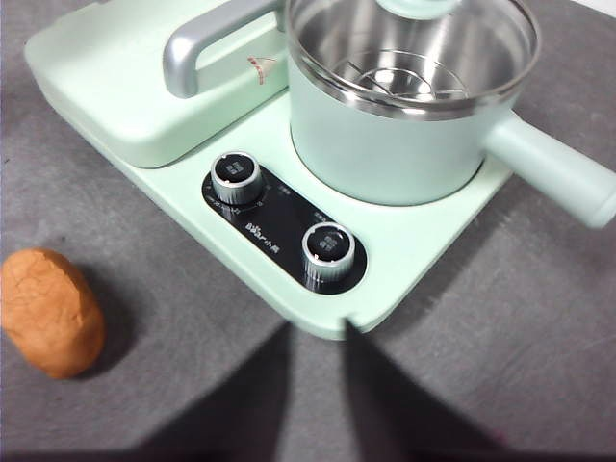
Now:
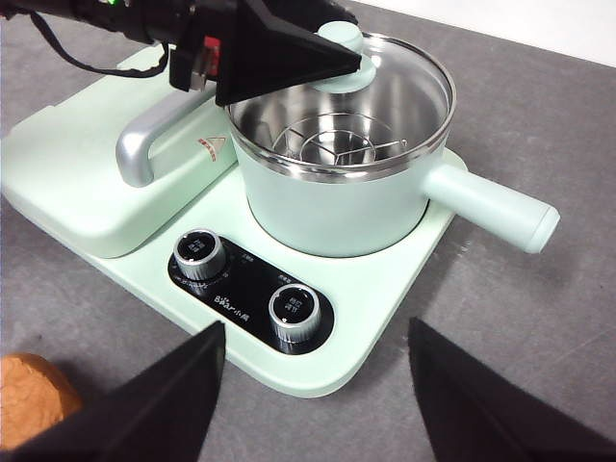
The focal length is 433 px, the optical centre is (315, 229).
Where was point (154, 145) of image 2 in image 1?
[202, 56]
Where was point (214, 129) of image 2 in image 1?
[266, 49]
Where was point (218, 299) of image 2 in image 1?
[249, 227]
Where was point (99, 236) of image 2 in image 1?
[136, 142]
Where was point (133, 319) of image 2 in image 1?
[158, 235]
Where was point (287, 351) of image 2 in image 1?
[313, 289]
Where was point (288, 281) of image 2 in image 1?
[323, 220]
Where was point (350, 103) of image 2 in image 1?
[417, 42]
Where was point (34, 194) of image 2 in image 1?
[73, 90]
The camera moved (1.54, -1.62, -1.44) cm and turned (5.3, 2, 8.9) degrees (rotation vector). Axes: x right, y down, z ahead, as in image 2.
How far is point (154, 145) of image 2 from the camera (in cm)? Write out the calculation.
Same point in image 1: (202, 56)
Lens distortion: small
Without the rotation = (202, 56) rotated by (-5.3, -2, -8.9) degrees = (167, 119)
Disparity in y = 119 - 145 = -26 px
Pixels from centre = 119 - 229 = -110 px
Depth = (focal length * move down - pixels from centre * move ahead) / disparity = (433 * (-1.62) - (-110) * (-1.44)) / (-26) = (-701.46 - 158.4) / (-26) = -859.86 / (-26) = 33.1 cm
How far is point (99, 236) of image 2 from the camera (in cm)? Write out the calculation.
Same point in image 1: (136, 142)
Lens distortion: small
Without the rotation = (136, 142) rotated by (-5.3, -2, -8.9) degrees = (112, 212)
Disparity in y = 212 - 236 = -24 px
Pixels from centre = 212 - 229 = -17 px
Depth = (focal length * move down - pixels from centre * move ahead) / disparity = (433 * (-1.62) - (-17) * (-1.44)) / (-24) = (-701.46 - 24.48) / (-24) = -725.94 / (-24) = 30.2 cm
